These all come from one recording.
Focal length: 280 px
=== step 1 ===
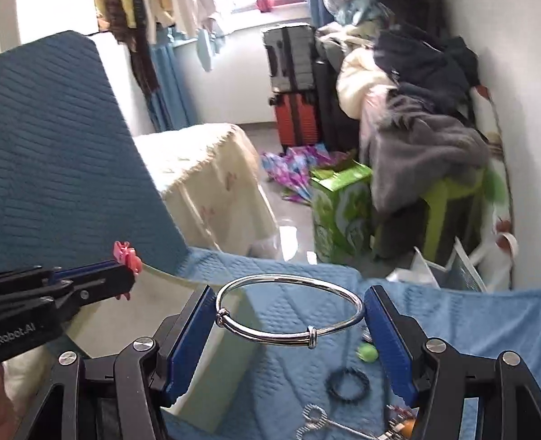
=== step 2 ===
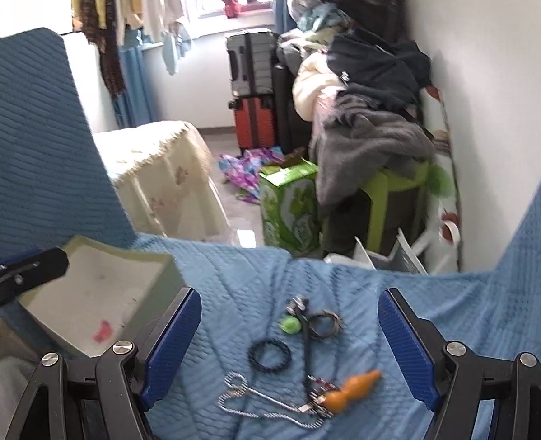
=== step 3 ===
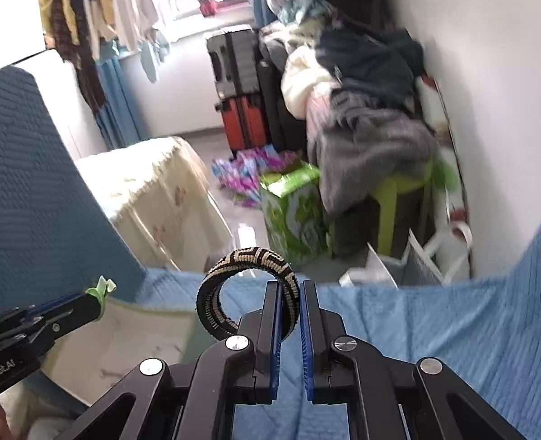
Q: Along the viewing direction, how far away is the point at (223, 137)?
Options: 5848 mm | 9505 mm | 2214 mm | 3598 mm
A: 2214 mm
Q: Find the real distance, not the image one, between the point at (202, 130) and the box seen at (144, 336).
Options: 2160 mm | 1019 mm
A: 2160 mm
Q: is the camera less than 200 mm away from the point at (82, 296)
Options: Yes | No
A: Yes
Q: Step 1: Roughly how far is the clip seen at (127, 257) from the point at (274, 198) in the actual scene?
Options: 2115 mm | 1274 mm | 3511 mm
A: 1274 mm
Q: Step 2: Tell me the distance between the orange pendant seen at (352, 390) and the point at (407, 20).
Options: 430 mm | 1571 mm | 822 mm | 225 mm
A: 1571 mm
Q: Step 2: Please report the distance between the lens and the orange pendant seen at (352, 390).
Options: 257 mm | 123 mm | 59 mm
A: 257 mm
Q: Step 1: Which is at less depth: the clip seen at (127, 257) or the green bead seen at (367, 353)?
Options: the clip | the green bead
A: the clip
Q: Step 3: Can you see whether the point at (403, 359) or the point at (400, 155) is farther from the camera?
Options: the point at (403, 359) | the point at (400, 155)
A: the point at (400, 155)
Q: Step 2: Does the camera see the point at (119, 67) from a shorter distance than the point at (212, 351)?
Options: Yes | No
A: No
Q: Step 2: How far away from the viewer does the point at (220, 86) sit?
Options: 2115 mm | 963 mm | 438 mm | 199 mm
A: 2115 mm
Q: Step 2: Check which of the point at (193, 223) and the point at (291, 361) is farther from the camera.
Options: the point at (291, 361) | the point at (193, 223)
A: the point at (193, 223)
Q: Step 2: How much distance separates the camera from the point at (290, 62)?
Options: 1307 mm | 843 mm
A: 1307 mm
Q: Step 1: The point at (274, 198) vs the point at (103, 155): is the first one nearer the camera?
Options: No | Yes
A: No
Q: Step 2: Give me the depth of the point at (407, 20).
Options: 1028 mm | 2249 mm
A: 1028 mm
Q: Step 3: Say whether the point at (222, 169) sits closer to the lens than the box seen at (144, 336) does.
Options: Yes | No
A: No
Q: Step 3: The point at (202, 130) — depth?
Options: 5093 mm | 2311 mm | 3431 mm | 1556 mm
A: 2311 mm
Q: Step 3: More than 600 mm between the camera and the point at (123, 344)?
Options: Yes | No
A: No
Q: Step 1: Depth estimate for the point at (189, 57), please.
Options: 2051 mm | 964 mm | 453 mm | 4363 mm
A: 2051 mm
